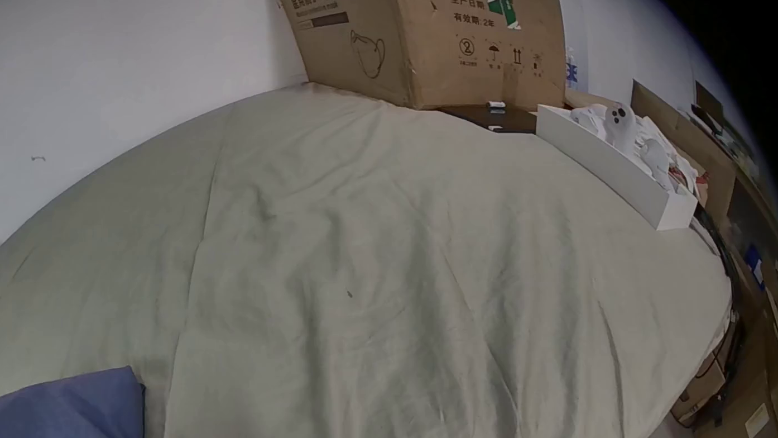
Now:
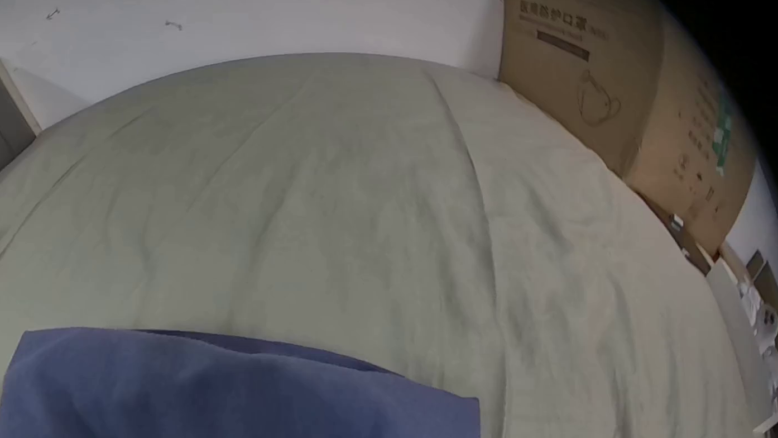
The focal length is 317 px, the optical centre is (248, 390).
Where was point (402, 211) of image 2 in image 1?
[145, 273]
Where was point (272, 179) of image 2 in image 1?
[85, 286]
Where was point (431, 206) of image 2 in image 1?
[164, 258]
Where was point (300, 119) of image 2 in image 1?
[112, 226]
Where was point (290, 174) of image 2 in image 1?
[95, 278]
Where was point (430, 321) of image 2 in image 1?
[143, 335]
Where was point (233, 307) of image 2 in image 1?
[62, 371]
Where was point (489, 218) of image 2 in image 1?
[203, 242]
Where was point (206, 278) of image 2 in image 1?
[53, 361]
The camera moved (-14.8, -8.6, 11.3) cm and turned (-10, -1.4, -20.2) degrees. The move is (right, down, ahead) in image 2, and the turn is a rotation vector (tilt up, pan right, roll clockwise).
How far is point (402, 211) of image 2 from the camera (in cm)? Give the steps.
Same point in image 1: (145, 273)
Lens distortion: too large to triangulate
Depth ≈ 17.6 cm
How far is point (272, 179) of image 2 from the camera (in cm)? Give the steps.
Same point in image 1: (85, 286)
Lens distortion: too large to triangulate
Depth ≈ 21.3 cm
